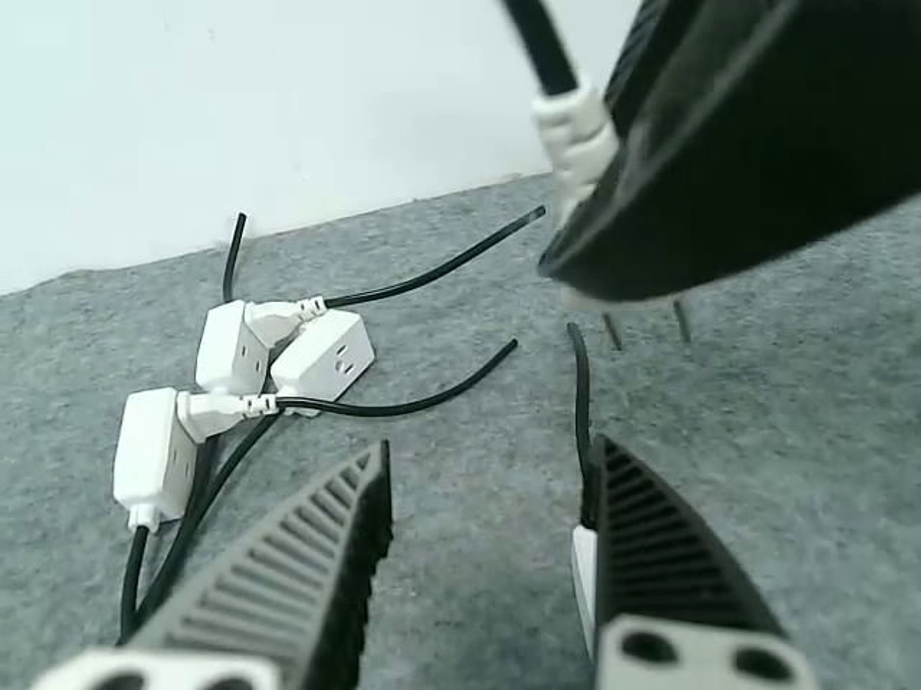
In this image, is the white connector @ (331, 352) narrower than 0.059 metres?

yes

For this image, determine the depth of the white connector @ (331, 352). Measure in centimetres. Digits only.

29.9

